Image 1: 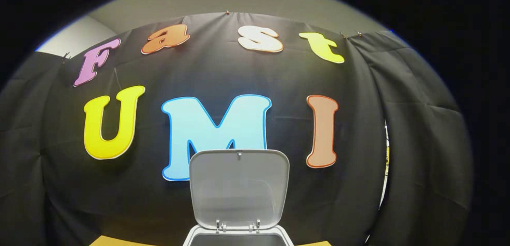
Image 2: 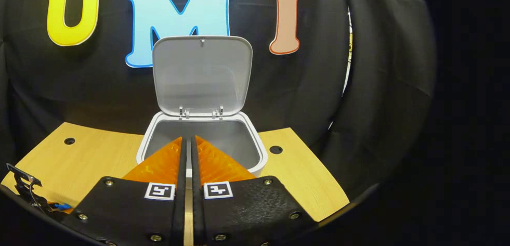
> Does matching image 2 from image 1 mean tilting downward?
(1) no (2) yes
(2) yes
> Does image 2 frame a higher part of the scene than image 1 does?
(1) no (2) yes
(1) no
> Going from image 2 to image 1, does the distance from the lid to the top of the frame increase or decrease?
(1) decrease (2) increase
(2) increase
